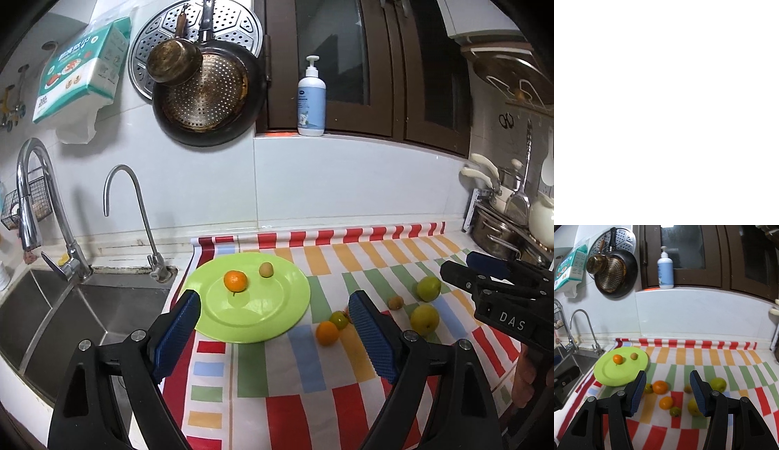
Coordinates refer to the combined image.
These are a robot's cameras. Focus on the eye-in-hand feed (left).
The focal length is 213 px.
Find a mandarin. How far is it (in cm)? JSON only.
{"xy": [235, 280], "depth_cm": 34.3}
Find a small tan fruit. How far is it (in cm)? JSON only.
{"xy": [267, 269], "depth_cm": 38.6}
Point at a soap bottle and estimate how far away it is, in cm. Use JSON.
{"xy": [312, 101], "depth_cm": 37.0}
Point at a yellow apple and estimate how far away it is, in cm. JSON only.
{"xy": [424, 318], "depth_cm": 23.8}
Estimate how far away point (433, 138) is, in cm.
47.1
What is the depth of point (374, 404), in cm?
17.3
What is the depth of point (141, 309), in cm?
33.8
